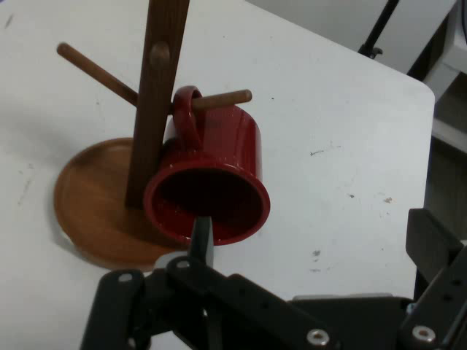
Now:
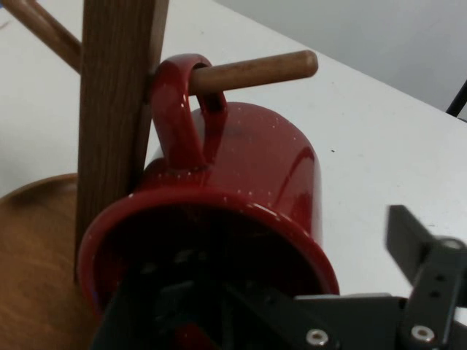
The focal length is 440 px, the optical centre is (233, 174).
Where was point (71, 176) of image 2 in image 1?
[106, 143]
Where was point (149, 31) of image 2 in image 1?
[172, 89]
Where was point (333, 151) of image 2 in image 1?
[272, 98]
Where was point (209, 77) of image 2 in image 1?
[200, 103]
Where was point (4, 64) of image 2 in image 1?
[22, 54]
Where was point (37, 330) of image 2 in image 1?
[112, 234]
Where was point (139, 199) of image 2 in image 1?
[175, 168]
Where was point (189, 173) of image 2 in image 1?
[194, 151]
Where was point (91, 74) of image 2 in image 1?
[143, 108]
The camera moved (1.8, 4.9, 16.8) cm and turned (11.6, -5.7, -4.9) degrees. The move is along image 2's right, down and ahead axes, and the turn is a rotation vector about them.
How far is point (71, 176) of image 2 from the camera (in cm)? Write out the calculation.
Match in image 1: (106, 143)
Lens distortion: small
Without the rotation = (106, 143) rotated by (-11.6, 5.7, 4.9) degrees = (151, 223)
Shift in x = 151 - 71 = 80 px
Pixels from centre = 151 - 233 = -82 px
Depth = (focal length * move right - pixels from centre * move ahead) / shift = (440 * 1.8 - (-82) * 16.8) / 80 = (792 - (-1377.6)) / 80 = 2169.6 / 80 = 27.1 cm
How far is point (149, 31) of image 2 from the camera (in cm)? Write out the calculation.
Match in image 1: (172, 89)
Lens distortion: small
Without the rotation = (172, 89) rotated by (-11.6, 5.7, 4.9) degrees = (220, 177)
Shift in y = 177 - 31 = 146 px
Pixels from centre = 177 - 174 = 3 px
Depth = (focal length * move down - pixels from centre * move ahead) / shift = (440 * 4.9 - 3 * 16.8) / 146 = (2156 - 50.4) / 146 = 2105.6 / 146 = 14.4 cm
